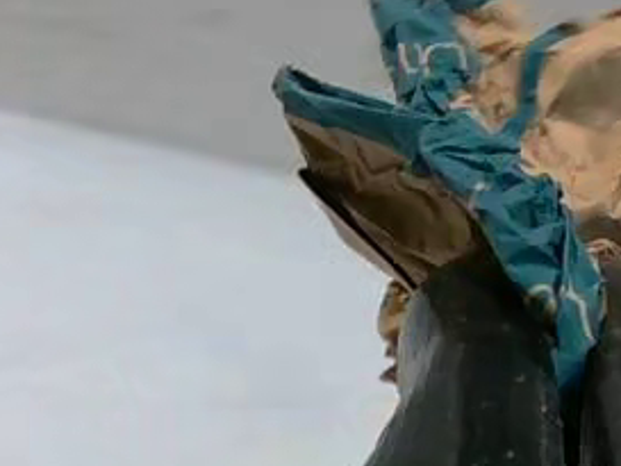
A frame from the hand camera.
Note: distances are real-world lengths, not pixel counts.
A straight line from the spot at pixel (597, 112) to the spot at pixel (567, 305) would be 6 cm long.
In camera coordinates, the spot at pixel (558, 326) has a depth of 7 cm.
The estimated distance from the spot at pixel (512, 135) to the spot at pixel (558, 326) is 5 cm.
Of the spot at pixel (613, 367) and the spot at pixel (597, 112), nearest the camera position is the spot at pixel (613, 367).
